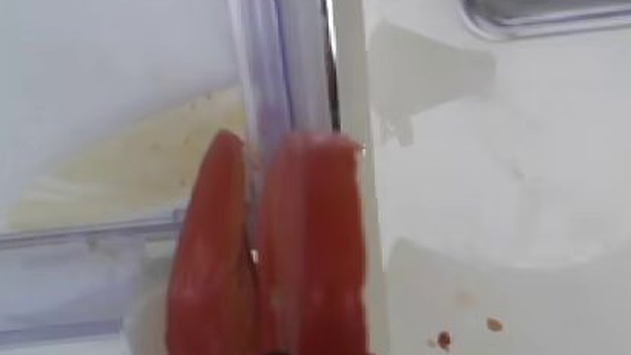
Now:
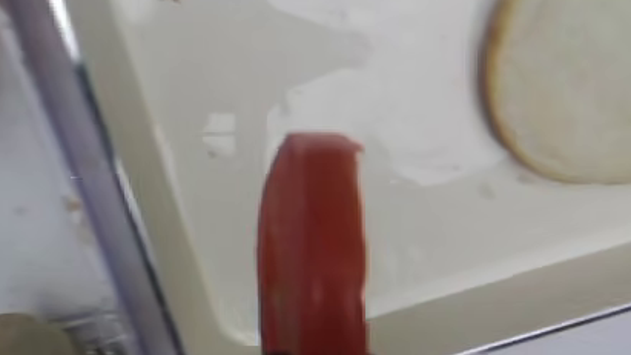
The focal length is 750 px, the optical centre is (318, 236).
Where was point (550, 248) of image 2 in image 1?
out of view
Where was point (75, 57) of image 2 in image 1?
out of view
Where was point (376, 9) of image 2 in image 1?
out of view
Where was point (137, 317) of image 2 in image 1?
out of view
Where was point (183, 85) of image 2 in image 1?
out of view
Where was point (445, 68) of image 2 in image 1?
out of view
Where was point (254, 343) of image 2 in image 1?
out of view
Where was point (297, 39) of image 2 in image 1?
out of view
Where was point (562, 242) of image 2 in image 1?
out of view
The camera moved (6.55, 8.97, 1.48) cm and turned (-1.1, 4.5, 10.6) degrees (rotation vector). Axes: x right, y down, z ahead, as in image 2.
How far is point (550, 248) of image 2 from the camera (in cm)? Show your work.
In image 1: out of view, so can't triangulate
Depth by eye: about 26.1 cm
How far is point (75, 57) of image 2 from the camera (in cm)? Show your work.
In image 1: out of view, so can't triangulate
Depth by eye: about 19.7 cm
